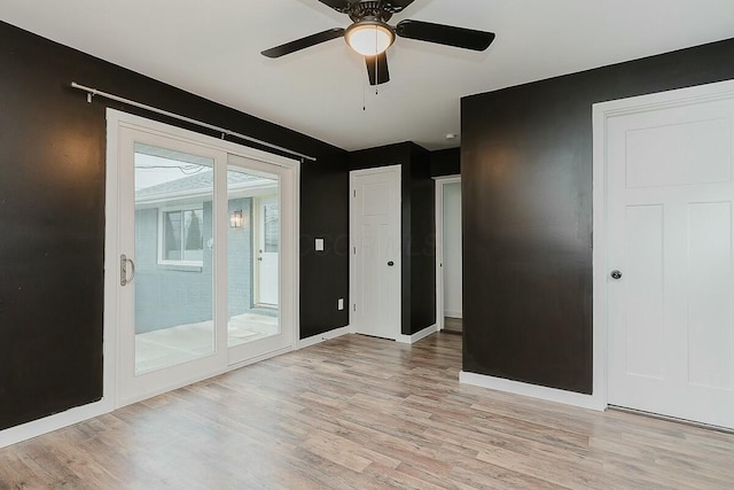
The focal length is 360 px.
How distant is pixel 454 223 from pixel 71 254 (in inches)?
201

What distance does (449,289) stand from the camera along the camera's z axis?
618 centimetres

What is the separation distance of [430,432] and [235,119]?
317cm

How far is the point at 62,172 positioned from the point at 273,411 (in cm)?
216

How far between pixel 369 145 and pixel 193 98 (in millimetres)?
2226

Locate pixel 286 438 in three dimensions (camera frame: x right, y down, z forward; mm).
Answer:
(-500, 1199, 2250)

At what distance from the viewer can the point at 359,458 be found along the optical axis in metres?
2.04

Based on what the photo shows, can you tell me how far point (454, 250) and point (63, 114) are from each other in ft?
17.2

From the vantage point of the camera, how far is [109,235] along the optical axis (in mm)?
2621

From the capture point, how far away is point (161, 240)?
3.02 m

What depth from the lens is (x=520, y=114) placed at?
2992 millimetres

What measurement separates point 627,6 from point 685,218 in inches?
57.2

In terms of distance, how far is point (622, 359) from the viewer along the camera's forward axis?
2693mm

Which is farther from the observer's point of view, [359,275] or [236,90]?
[359,275]

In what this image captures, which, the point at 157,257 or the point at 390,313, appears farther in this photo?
the point at 390,313

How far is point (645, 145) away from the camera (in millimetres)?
2623

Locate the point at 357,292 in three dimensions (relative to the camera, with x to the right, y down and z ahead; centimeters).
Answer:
(-13, 65, 500)

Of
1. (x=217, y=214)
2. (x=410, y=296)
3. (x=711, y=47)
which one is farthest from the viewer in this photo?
(x=410, y=296)

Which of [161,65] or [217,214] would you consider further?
[217,214]

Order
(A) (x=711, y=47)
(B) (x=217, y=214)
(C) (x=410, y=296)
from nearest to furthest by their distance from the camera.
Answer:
(A) (x=711, y=47)
(B) (x=217, y=214)
(C) (x=410, y=296)

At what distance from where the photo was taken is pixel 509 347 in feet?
9.86

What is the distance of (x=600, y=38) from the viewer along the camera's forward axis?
230 cm

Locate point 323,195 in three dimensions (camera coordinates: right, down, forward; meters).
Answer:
(-0.55, -0.63, 4.68)
